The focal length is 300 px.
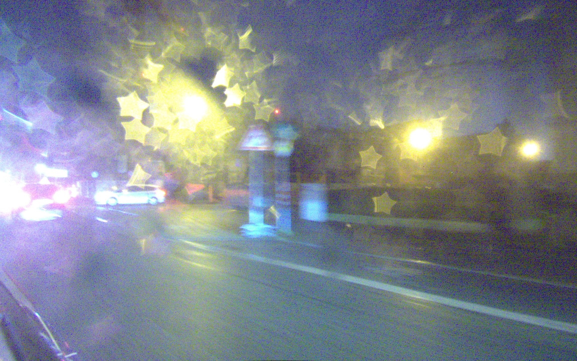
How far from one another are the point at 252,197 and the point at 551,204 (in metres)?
12.3

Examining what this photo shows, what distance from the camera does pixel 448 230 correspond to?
29.9 feet

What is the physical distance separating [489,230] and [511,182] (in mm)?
5376

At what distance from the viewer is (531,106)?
7.24 metres

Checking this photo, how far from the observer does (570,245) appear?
22.2 ft

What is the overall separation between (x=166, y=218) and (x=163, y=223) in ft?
6.01

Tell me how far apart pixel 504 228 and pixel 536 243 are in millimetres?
1296

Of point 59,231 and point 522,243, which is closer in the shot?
point 522,243

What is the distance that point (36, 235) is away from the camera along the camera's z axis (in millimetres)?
9089

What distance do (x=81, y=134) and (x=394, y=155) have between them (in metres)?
47.7

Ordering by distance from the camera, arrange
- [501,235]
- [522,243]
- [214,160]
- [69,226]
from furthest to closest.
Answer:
[214,160]
[69,226]
[501,235]
[522,243]

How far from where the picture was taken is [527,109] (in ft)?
23.9

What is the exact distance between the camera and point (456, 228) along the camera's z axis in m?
9.01

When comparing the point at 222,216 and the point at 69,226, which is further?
the point at 222,216

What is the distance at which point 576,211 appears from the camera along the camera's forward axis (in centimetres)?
744

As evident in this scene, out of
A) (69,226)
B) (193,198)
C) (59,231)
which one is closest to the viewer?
(59,231)

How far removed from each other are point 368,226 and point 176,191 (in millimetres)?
31367

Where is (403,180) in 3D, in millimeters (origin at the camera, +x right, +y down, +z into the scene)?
(21537, 202, 54082)

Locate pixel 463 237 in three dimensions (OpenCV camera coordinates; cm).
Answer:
(494, 154, 825)

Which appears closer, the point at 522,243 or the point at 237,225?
the point at 522,243

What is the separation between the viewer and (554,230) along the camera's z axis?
303 inches

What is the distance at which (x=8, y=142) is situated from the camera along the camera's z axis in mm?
53837

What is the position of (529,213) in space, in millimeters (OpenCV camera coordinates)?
(6025, 819, 7364)
